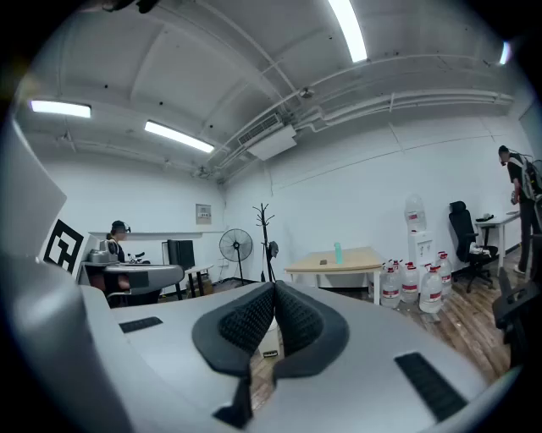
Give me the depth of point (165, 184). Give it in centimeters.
Around 284.3 centimeters
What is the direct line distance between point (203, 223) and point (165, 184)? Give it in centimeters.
Around 153.6 centimeters
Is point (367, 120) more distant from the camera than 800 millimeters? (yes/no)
Yes
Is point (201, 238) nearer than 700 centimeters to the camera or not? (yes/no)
Yes
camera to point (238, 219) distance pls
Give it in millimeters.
Around 3824 millimeters
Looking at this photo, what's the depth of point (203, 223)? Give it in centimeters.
Around 359.2 centimeters
